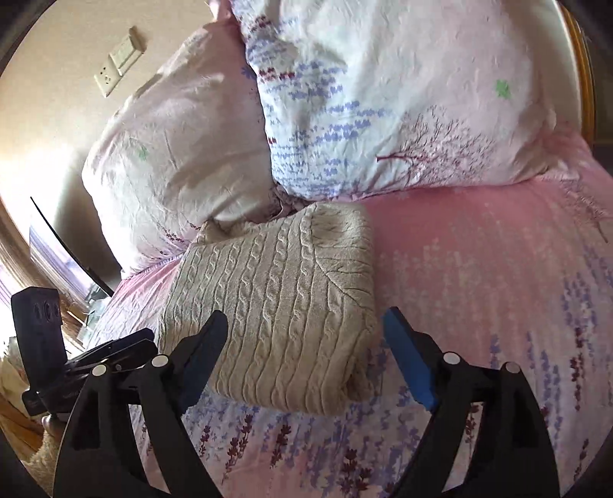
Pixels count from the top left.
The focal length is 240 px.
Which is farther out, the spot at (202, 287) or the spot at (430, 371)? That would be the spot at (202, 287).
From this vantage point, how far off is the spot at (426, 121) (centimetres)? 19.6 cm.
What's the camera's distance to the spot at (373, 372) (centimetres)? I'd say 15.8 cm.
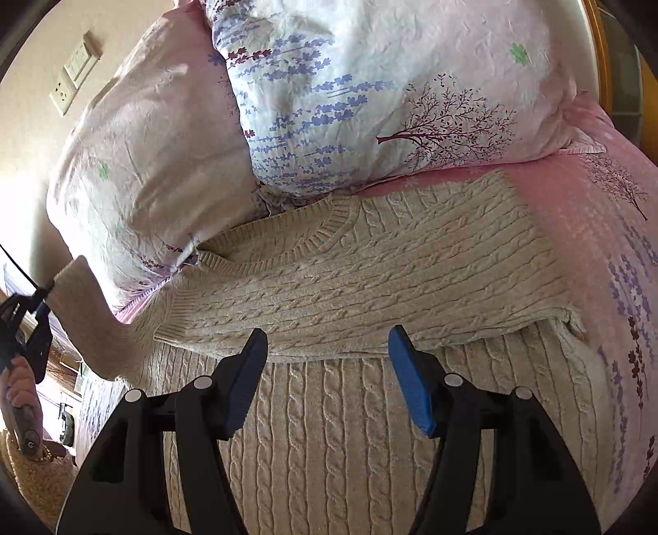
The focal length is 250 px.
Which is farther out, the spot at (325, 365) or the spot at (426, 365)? That would be the spot at (325, 365).
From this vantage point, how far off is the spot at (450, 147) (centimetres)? 20.1 cm.
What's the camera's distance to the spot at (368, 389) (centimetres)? I'd say 14.7 cm.
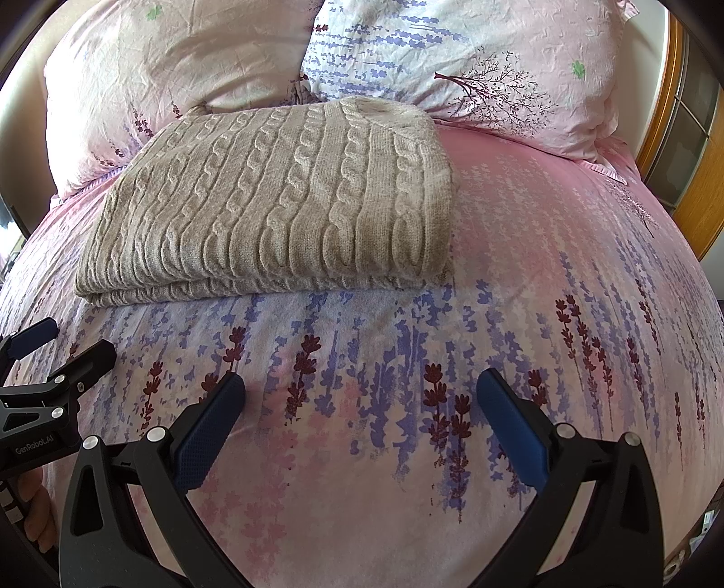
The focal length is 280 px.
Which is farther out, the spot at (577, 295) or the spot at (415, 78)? That would be the spot at (415, 78).
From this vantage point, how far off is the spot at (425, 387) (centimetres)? 11.7 cm.
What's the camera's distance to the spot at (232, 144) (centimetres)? I'd say 14.9 cm.
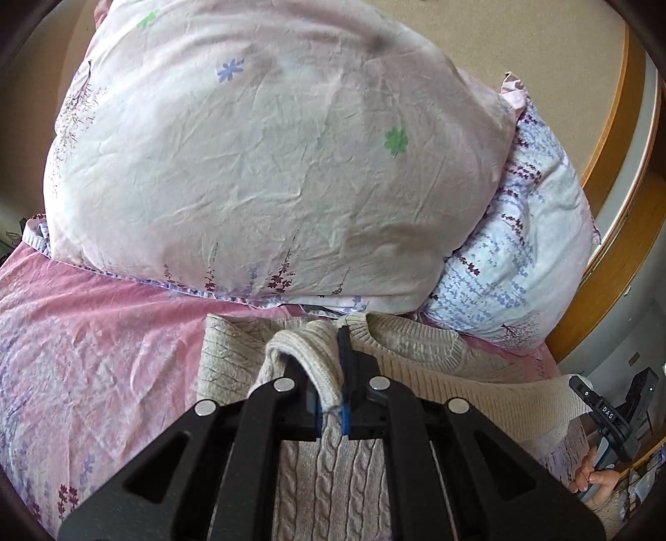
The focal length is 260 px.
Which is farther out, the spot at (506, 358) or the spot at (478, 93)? That would be the spot at (506, 358).
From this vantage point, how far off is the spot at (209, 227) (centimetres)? 17.1 cm.
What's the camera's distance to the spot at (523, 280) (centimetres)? I'd say 30.6 cm.
